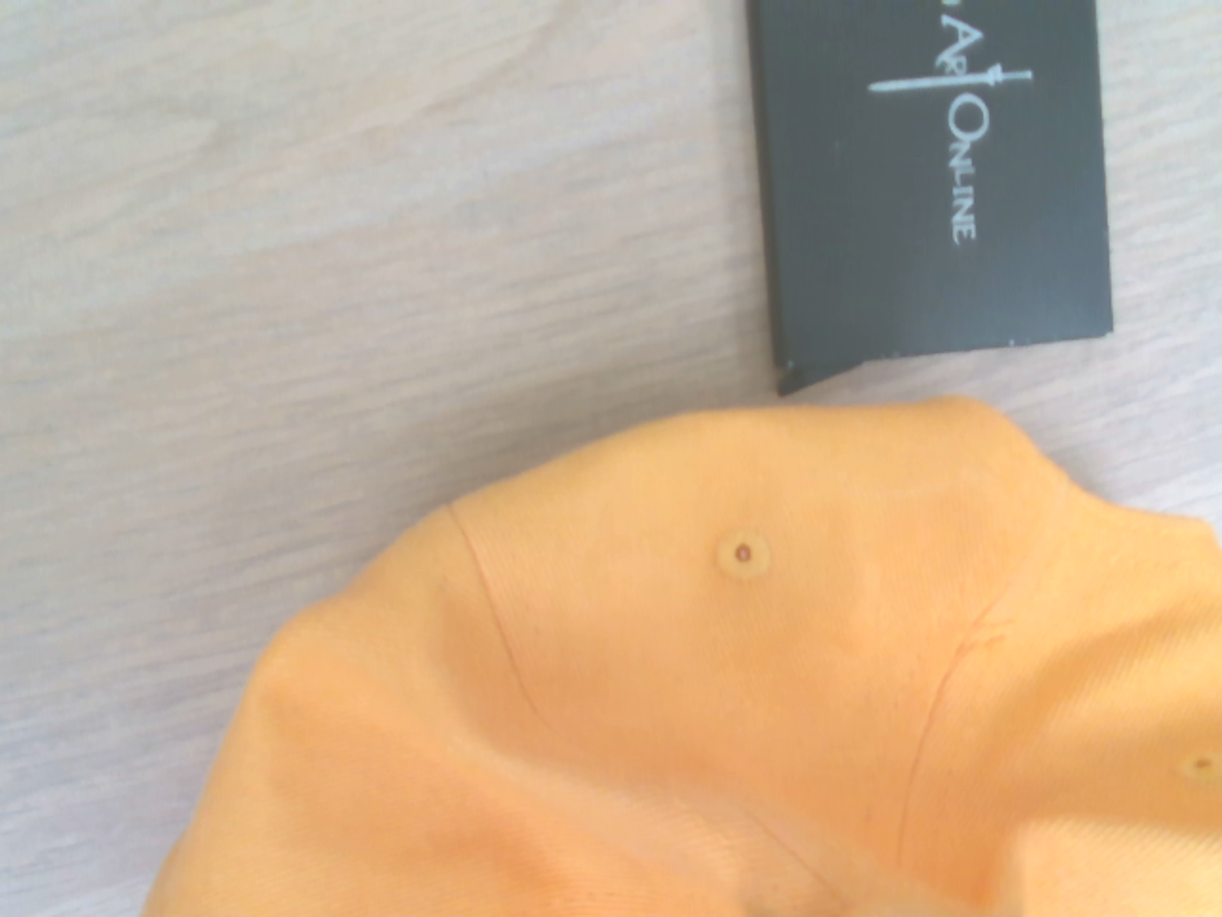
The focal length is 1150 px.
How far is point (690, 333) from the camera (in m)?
0.208
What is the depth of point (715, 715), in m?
0.180
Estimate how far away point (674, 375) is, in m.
0.209
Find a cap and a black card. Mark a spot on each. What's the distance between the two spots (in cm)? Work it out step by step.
Cap: at (764, 690), depth ≈ 18.1 cm
Black card: at (930, 176), depth ≈ 20.0 cm
Offset in the image plane ≈ 9.0 cm
Depth offset = 20.0 - 18.1 = 1.9 cm
Total distance = √(offset in the image plane² + depth offset²) = √(9.0² + 1.9²) = 9.2 cm
